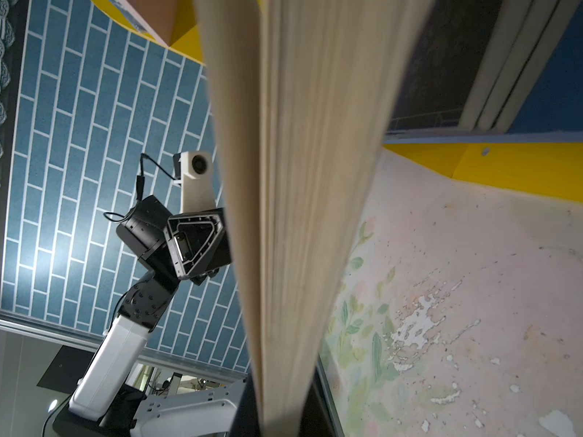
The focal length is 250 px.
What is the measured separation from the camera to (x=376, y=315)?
1.386 ft

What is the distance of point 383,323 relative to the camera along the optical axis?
0.400m

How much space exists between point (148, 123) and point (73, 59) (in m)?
0.190

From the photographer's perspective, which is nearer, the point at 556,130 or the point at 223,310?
the point at 556,130

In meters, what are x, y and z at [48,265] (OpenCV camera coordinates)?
(-0.657, 0.119, 0.619)

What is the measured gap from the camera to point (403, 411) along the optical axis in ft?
1.030

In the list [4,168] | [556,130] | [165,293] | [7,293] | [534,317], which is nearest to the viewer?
[556,130]

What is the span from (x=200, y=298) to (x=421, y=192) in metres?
0.612

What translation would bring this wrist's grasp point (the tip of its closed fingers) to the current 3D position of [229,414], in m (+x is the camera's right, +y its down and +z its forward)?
(-0.094, 0.243, 0.289)

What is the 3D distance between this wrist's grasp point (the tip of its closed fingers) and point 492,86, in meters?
0.177

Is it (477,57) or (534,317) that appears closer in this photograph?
(477,57)

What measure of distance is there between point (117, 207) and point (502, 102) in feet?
2.411

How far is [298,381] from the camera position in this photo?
60mm

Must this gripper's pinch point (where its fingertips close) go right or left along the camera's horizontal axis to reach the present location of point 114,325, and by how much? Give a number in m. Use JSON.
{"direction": "left", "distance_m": 0.233}

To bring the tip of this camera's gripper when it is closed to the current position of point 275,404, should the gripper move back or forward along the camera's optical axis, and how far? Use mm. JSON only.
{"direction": "back", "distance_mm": 32}

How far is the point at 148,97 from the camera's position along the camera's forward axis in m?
0.569

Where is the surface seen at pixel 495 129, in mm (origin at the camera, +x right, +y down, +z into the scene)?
(115, -47, 151)

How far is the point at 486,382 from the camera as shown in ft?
0.801

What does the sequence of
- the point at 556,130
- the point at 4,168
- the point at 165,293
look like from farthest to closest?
1. the point at 4,168
2. the point at 165,293
3. the point at 556,130

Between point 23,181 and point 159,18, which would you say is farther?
point 23,181

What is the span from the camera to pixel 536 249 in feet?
0.814

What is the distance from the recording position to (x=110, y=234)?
62.4 centimetres

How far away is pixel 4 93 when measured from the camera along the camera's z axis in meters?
0.525

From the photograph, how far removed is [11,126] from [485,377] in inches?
37.48

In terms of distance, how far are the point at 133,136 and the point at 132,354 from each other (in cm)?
47.4

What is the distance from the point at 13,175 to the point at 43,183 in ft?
0.220

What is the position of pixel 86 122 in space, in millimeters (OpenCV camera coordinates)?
(-486, -210, 561)
